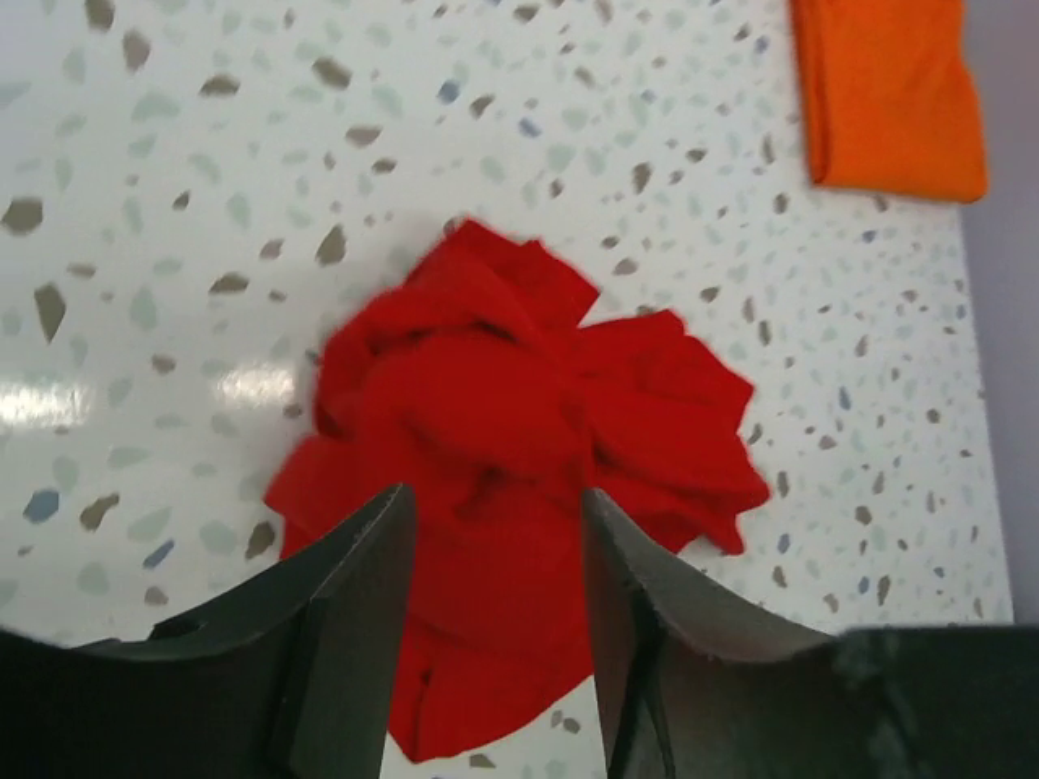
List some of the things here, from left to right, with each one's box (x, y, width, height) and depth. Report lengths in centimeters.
- red cloth: [266, 221, 502, 540]; 31.8 cm
- orange folded cloth: [791, 0, 196, 203]; 55.0 cm

